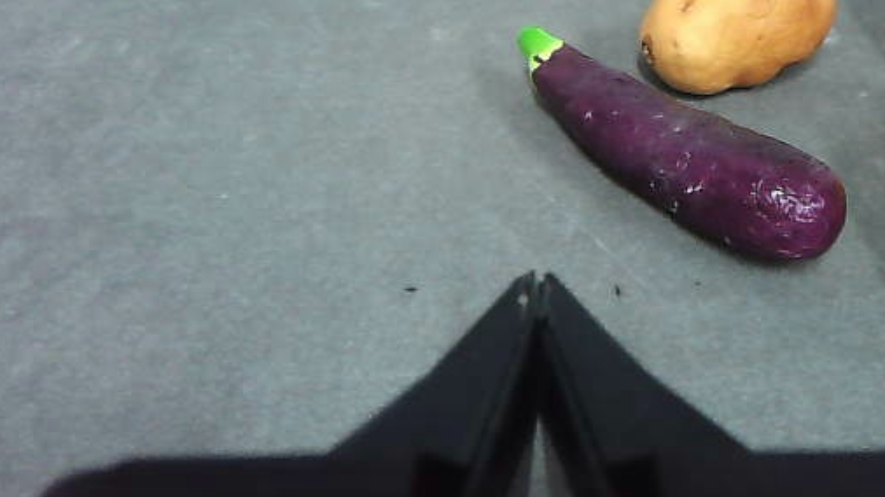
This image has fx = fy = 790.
the eggplant seen at (730, 182) width (centimeters): 4.0
viewer distance to the potato seen at (730, 20) (centimeters): 34.9
